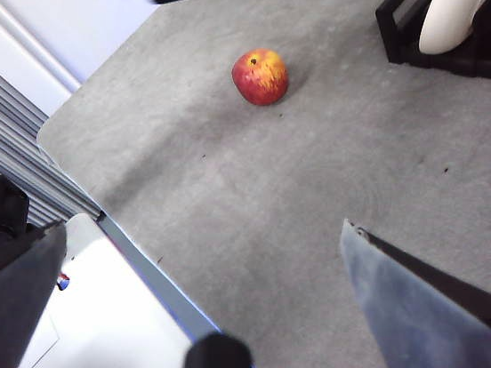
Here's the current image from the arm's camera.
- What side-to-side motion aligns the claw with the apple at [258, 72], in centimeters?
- 5.9 cm right, more or less.
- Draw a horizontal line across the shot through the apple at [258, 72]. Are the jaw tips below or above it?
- In the shot, the jaw tips are below the apple at [258, 72].
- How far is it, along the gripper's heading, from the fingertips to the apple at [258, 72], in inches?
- About 16.0 in along the axis.
